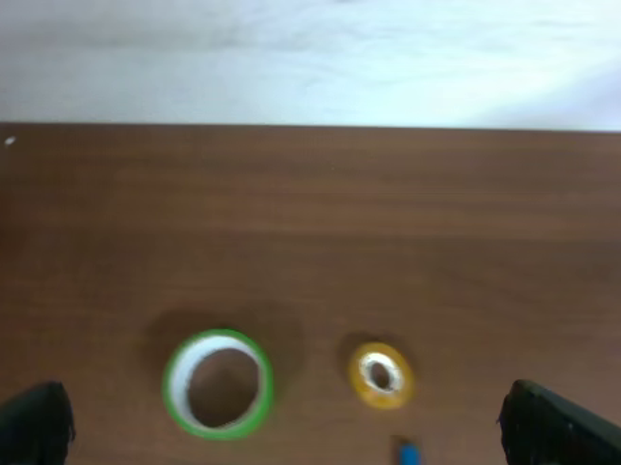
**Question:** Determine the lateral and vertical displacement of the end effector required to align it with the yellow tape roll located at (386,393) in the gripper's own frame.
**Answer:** right 86 millimeters, down 222 millimeters

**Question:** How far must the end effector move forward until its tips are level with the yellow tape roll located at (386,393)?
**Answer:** 227 millimeters

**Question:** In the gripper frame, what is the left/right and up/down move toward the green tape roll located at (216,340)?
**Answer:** left 67 millimeters, down 179 millimeters

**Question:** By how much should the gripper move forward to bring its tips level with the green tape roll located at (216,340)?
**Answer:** 249 millimeters

